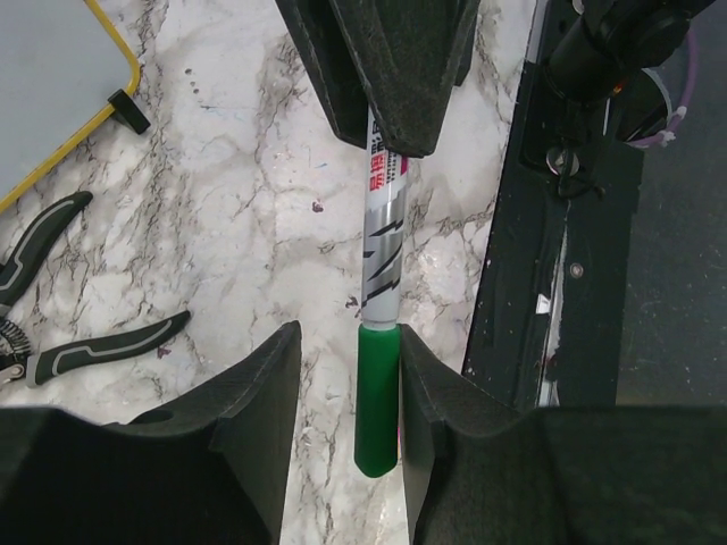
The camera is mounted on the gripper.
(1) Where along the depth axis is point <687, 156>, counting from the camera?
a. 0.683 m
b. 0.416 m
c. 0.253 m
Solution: b.
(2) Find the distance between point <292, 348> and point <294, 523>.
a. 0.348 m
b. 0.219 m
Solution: b.
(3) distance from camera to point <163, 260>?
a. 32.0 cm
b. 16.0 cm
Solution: a.
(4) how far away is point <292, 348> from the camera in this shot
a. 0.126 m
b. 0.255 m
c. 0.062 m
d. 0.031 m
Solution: a.
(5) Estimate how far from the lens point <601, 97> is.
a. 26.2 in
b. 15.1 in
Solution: b.
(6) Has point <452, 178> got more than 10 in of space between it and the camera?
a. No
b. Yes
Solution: b.
